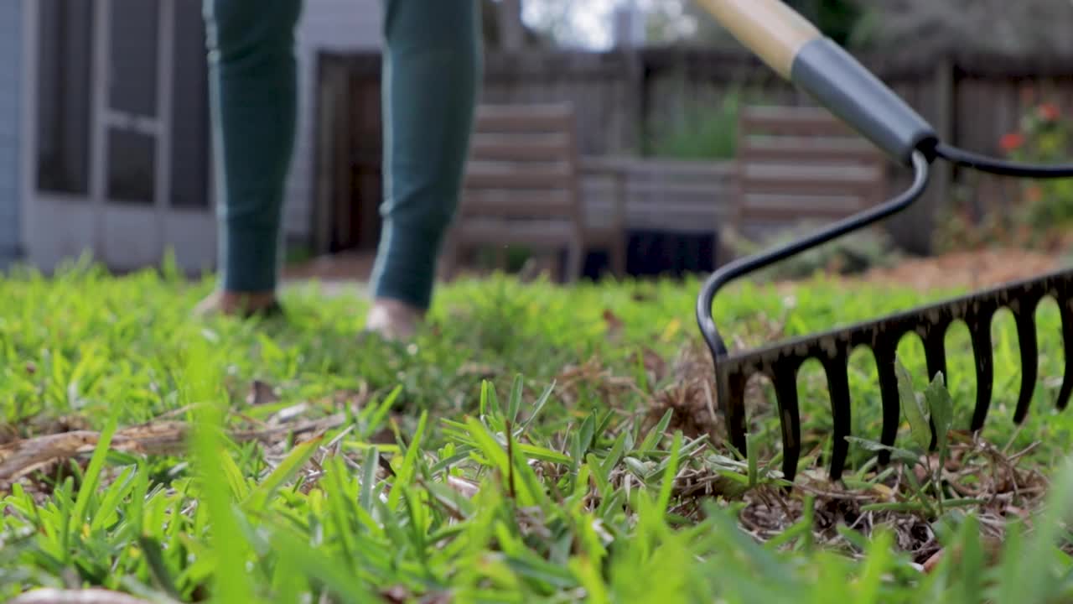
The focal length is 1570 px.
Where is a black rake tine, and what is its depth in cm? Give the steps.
Position in the image: (838, 409)
Edges: (838, 351), (839, 477)
Apparent size = √((839 − 838)² + (477 − 351)²) = 126 px
Actual size ≈ 6.6 cm
Distance from the camera = focal length × actual size / apparent size = 1570 × 6.6 / 126 = 82.2 cm
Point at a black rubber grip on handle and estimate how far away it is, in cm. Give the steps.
Position in the image: (862, 100)
Edges: (798, 50), (934, 157)
Apparent size = √((934 − 798)² + (157 − 50)²) = 173 px
Actual size ≈ 9.8 cm
Distance from the camera = focal length × actual size / apparent size = 1570 × 9.8 / 173 = 88.9 cm
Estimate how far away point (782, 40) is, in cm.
91.8
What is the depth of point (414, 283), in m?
1.147
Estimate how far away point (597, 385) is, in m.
0.915
